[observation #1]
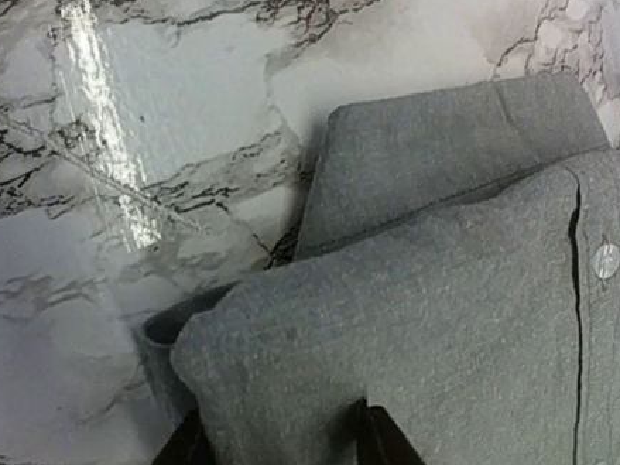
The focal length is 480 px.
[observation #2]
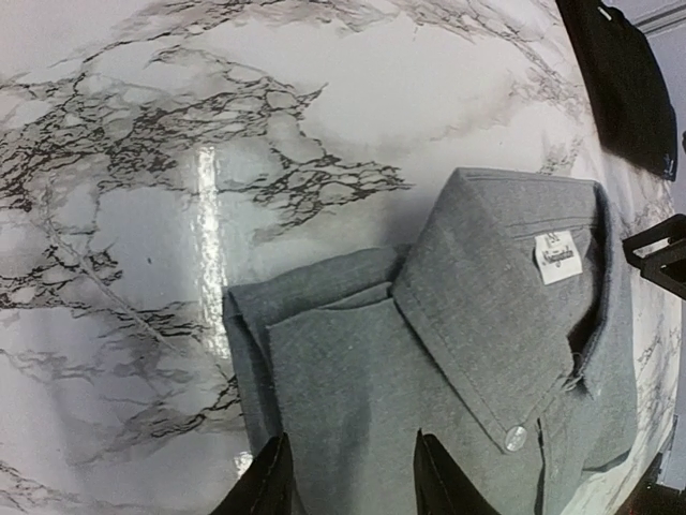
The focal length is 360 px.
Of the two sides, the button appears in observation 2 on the right.
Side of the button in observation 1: right.
